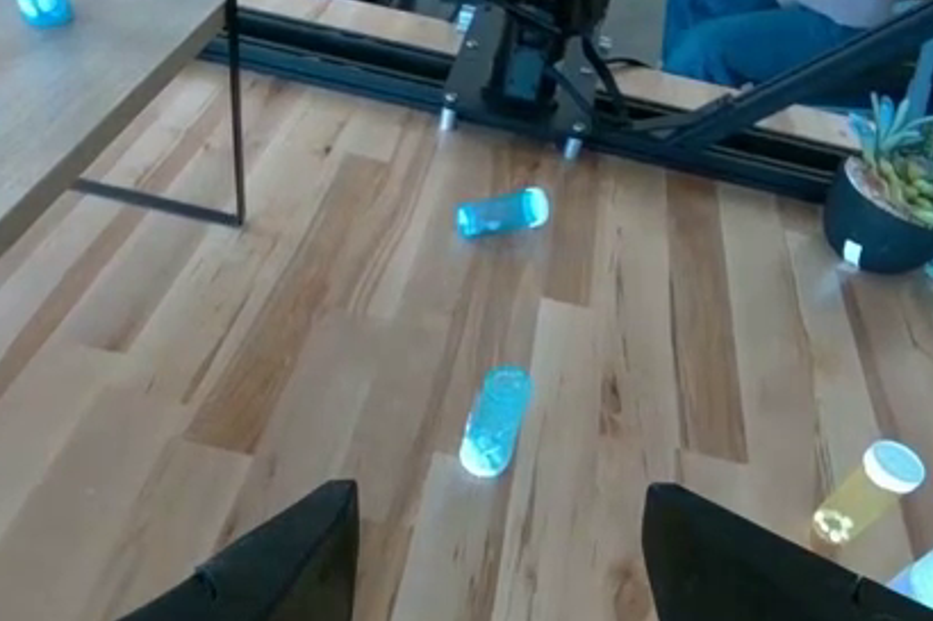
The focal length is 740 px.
If this photo were flipped left to right, would the yellow bottle at (x=886, y=476) appear to the right or left of the blue bottle at (x=501, y=403)?

left

Numbering them 1 and 2 from the right in this photo, which gets number 1, the blue bottle at (x=501, y=403) or the yellow bottle at (x=886, y=476)?

the yellow bottle

